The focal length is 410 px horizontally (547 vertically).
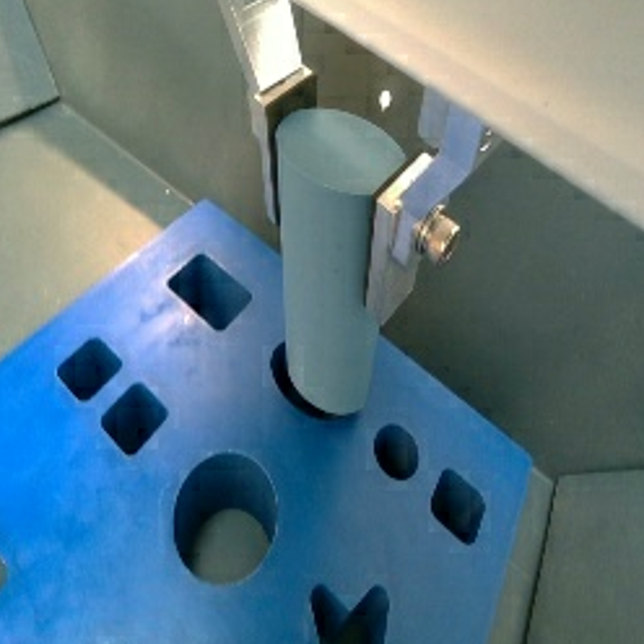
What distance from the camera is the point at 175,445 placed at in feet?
0.595

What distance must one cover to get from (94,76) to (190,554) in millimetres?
321

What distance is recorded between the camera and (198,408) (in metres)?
0.192

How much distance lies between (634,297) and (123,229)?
337 mm

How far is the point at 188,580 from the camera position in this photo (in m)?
0.155

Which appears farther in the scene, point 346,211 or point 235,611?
point 235,611

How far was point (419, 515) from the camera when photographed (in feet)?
0.599

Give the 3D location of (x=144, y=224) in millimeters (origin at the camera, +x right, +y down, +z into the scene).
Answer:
(-142, -58, 321)

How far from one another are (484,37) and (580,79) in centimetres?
1.6

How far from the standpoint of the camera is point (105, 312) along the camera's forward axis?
0.212 metres

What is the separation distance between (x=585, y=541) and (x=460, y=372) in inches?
3.76

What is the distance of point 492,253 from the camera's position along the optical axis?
0.238 m

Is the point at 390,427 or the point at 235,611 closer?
the point at 235,611

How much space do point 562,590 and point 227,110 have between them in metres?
0.302

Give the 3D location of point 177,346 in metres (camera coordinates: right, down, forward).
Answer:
(-0.074, 0.010, 0.208)

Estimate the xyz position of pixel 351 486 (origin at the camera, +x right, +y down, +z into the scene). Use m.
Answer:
(0.014, 0.056, 0.184)

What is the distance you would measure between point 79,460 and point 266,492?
0.082 metres

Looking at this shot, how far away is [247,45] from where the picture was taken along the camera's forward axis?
123 millimetres

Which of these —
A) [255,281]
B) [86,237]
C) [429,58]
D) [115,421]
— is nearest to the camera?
[429,58]

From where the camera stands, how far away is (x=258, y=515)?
0.213 m

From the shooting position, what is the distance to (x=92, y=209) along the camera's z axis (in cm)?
32.1

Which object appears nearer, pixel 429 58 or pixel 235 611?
pixel 429 58

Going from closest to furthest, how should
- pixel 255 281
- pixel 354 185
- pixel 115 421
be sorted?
pixel 354 185 → pixel 115 421 → pixel 255 281
